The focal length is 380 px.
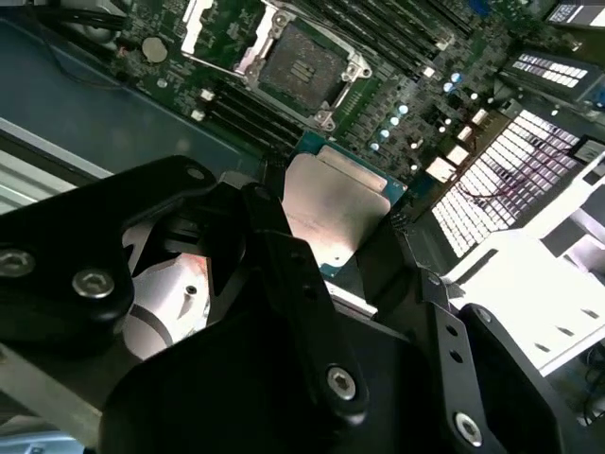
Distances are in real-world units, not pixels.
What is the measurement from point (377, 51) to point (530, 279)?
0.344 metres

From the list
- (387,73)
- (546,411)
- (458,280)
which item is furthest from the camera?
(387,73)

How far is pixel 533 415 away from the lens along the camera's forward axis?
84 mm

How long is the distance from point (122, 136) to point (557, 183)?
346 mm

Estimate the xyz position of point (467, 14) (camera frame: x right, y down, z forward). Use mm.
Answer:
(133, -169, 297)

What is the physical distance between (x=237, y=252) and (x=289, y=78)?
256 millimetres

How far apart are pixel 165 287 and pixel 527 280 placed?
431 mm

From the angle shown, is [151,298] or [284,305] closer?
[284,305]

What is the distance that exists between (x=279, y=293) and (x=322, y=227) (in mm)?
73

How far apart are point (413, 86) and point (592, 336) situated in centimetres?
45.3

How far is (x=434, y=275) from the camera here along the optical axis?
0.399 ft

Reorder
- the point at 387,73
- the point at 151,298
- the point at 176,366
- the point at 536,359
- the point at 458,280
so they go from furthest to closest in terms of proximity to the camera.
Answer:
the point at 536,359
the point at 151,298
the point at 387,73
the point at 458,280
the point at 176,366

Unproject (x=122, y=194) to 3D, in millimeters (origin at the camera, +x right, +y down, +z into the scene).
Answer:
(-41, -7, 86)

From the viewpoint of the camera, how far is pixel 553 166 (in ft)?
0.773

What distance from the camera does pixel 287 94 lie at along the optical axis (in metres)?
0.329

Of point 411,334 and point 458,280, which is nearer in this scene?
point 411,334

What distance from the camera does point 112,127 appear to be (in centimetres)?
34.3

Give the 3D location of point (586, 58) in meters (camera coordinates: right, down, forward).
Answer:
(0.182, -0.106, 0.236)

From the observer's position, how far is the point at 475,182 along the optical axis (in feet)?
1.006

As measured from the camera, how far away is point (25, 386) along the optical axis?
0.058 m

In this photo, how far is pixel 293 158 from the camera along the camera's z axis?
13.2 cm

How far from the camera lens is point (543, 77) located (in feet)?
0.867

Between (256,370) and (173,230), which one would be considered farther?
(173,230)
